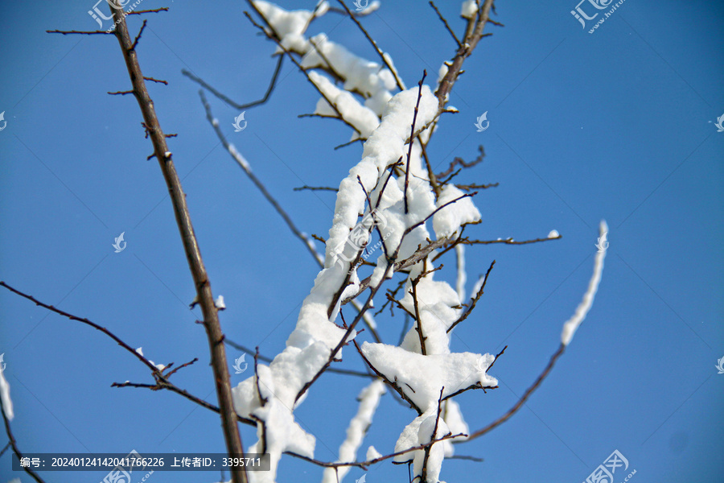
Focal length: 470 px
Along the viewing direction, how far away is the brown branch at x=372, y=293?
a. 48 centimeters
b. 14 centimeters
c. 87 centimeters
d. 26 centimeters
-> a
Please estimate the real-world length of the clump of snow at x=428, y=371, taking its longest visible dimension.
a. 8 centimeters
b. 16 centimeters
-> b
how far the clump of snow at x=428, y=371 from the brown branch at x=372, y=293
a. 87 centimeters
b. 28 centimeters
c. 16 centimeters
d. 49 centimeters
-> c
